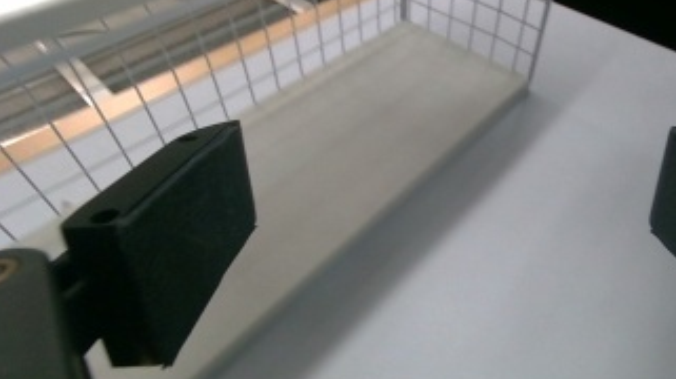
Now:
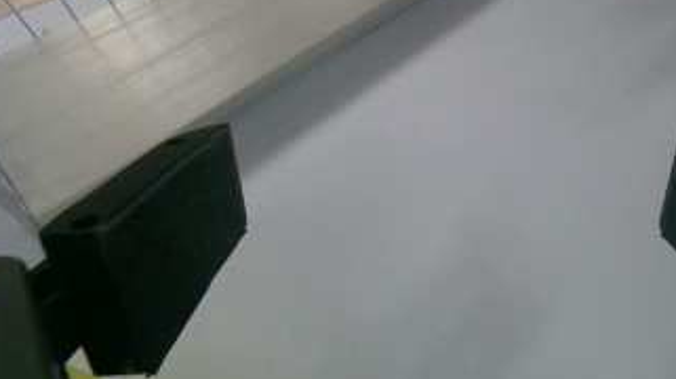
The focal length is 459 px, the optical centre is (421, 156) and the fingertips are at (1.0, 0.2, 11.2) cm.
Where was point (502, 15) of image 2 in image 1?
[514, 194]
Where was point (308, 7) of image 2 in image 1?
[338, 186]
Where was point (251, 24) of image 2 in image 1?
[282, 201]
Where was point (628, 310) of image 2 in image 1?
out of view
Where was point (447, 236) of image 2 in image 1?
out of view
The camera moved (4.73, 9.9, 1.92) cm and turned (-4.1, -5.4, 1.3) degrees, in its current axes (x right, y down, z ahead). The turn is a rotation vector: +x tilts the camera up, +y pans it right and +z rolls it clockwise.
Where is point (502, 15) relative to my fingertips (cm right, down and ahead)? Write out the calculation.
Same point in image 1: (514, 194)
Lens distortion: small
Without the rotation = (514, 194) rotated by (4.1, 5.4, -1.3) degrees = (560, 159)
Shift in y = 159 - 15 = 144 px
Pixels from centre = 159 - 156 = 3 px
Depth = (focal length * move down - pixels from centre * move ahead) / shift = (459 * 9.9 - 3 * 1.92) / 144 = (4544.1 - 5.76) / 144 = 4538.34 / 144 = 31.5 cm
Right of the camera = (x - centre x) * depth / focal length = (502 - 421) * 31.5 / 459 = 5.6 cm
Down from the camera = (y - centre y) * depth / focal length = (15 - 156) * 31.5 / 459 = -9.7 cm
Offset = (right, down, depth) - fingertips = (5.6, -9.7, 31.5) - (1.0, 0.2, 11.2) = (4.6, -9.9, 20.3) cm
Between the fingers? no
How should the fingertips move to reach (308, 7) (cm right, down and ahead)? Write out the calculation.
Same point in image 1: (338, 186)
Lens distortion: small
Without the rotation = (338, 186) rotated by (4.1, 5.4, -1.3) degrees = (383, 154)
Shift in y = 154 - 7 = 147 px
Pixels from centre = 154 - 156 = -2 px
Depth = (focal length * move down - pixels from centre * move ahead) / shift = (459 * 9.9 - (-2) * 1.92) / 147 = (4544.1 - (-3.84)) / 147 = 4547.94 / 147 = 30.9 cm
Right of the camera = (x - centre x) * depth / focal length = (308 - 421) * 30.9 / 459 = -7.6 cm
Down from the camera = (y - centre y) * depth / focal length = (7 - 156) * 30.9 / 459 = -10.0 cm
Offset = (right, down, depth) - fingertips = (-7.6, -10.0, 30.9) - (1.0, 0.2, 11.2) = (-8.6, -10.2, 19.7) cm
Between the fingers? no
